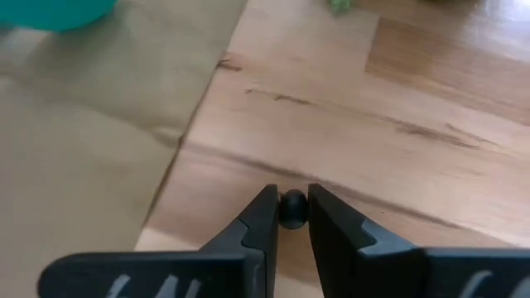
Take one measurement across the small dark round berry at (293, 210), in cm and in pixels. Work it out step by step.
True size ≈ 1.6 cm
Opposite edges: (293, 189), (293, 229)
Size in the image = 229 - 189 = 40 px
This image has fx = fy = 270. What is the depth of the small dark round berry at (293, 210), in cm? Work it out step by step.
Depth = focal length · true size / size in the image = 270 · 1.6 / 40 = 10.8 cm
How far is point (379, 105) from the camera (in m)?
0.128
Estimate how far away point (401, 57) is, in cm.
13.2
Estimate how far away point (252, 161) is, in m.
0.124
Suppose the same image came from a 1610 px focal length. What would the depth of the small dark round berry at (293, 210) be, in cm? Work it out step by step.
Depth = focal length · true size / size in the image = 1610 · 1.6 / 40 = 64.4 cm
